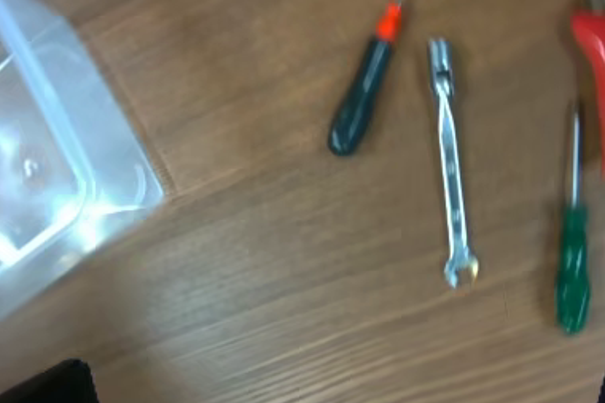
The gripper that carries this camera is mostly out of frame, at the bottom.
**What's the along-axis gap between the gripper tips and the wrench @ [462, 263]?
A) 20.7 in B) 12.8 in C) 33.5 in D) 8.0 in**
D) 8.0 in

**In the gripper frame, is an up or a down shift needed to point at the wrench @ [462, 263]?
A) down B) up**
A) down

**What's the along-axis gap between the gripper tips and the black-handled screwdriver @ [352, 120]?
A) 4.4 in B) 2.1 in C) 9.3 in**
C) 9.3 in

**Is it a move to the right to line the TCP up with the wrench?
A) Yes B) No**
A) Yes

